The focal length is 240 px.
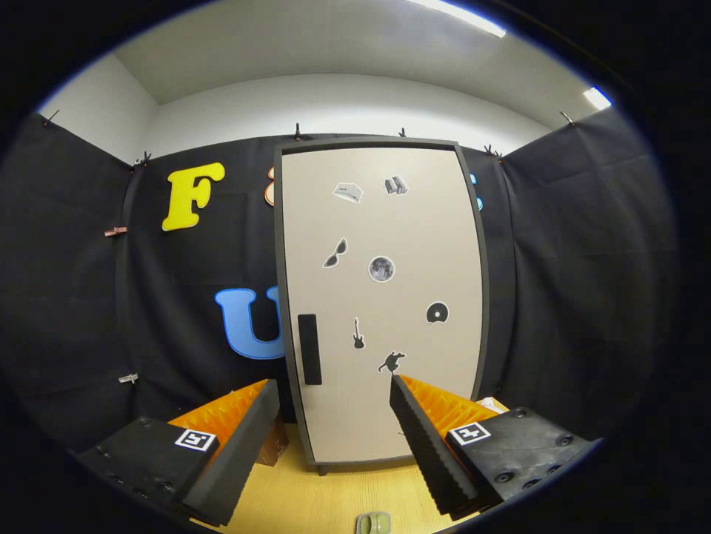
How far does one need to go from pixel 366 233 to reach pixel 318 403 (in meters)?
0.36

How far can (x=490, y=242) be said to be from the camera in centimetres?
102.2

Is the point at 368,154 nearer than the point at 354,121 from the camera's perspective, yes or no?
Yes

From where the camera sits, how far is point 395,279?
0.39 m

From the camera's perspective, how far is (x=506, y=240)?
39.77 inches

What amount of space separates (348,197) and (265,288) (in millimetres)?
522

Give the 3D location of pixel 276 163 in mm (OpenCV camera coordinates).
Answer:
(-136, -214, 382)

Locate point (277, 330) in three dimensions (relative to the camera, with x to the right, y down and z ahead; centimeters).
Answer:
(-26.0, 24.4, 76.0)

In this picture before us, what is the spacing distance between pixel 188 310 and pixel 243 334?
0.24 metres

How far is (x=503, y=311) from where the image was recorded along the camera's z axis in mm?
1001

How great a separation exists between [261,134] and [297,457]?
1.37 m

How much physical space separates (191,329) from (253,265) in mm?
370

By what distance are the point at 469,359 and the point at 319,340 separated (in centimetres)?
28.4

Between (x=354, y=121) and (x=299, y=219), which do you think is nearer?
(x=299, y=219)

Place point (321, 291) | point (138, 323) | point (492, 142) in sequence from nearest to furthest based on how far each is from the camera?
point (321, 291) < point (138, 323) < point (492, 142)

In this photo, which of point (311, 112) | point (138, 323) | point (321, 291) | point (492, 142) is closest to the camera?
point (321, 291)

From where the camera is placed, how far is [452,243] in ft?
1.30

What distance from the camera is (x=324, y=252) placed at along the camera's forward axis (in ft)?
1.25

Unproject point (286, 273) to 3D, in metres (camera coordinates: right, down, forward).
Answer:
(-0.110, 0.011, 0.378)

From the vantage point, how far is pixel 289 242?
1.248 ft

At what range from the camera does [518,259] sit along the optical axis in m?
0.98

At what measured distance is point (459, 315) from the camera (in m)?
0.39

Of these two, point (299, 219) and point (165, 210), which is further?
point (165, 210)
